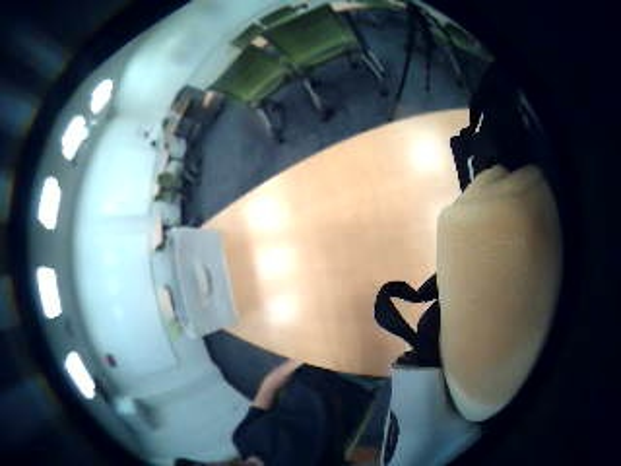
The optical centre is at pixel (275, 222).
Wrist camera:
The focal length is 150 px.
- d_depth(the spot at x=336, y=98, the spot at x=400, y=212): 0.785 m
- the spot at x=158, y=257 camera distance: 2.307 m
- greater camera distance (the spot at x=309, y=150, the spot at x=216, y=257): the spot at x=309, y=150
